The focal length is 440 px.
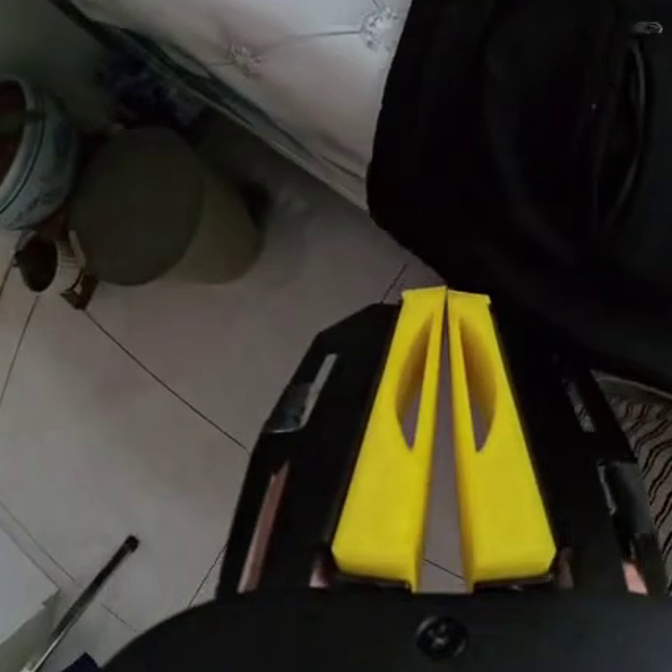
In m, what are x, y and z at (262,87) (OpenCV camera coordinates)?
(-0.061, -0.175, 0.293)

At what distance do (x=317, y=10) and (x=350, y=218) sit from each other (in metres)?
0.794

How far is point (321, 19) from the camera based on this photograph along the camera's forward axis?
234mm

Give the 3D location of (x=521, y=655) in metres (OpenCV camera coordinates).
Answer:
(0.020, 0.041, 0.044)

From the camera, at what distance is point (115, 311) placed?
3.843 ft

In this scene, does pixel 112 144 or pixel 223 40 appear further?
pixel 112 144

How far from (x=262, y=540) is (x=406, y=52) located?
250 millimetres

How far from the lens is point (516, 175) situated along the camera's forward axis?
209 mm

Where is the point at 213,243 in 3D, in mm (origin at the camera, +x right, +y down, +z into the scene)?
(-233, -166, 819)

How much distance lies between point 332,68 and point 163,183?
57.5 cm

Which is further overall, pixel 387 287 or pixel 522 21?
pixel 387 287

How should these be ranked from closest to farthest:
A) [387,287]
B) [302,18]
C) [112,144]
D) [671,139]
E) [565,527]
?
[565,527] < [671,139] < [302,18] < [112,144] < [387,287]

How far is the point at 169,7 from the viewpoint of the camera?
0.922 ft

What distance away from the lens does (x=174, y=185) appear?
0.726 m

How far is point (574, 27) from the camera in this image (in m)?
0.188

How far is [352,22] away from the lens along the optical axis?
0.753 feet

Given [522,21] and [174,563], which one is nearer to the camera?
[522,21]

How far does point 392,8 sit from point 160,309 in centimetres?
105.2

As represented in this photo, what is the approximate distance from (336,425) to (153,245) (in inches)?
29.30

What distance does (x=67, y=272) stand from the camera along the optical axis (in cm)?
96.8

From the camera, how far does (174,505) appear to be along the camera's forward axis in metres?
1.169

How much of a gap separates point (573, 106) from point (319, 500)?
0.755ft

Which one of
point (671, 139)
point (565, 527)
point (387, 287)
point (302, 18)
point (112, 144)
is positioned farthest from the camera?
point (387, 287)
